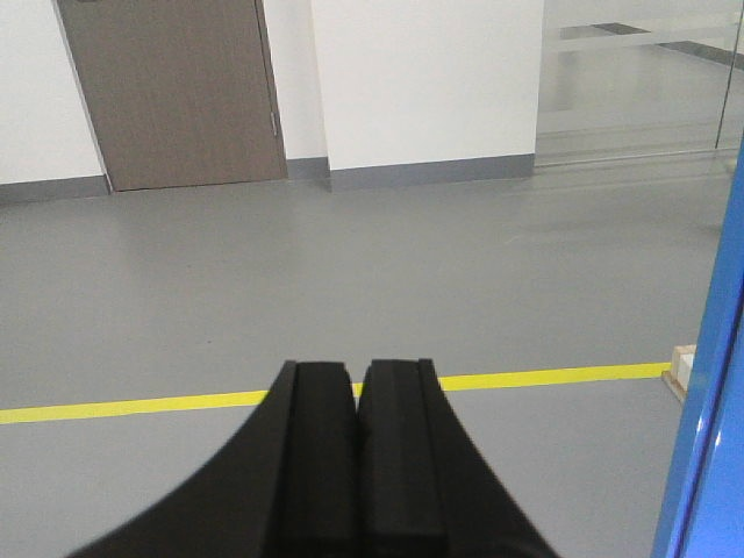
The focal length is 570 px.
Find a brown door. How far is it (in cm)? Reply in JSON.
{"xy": [176, 92], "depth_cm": 269.9}
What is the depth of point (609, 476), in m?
1.128
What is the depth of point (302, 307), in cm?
178.3
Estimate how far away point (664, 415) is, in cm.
125.8
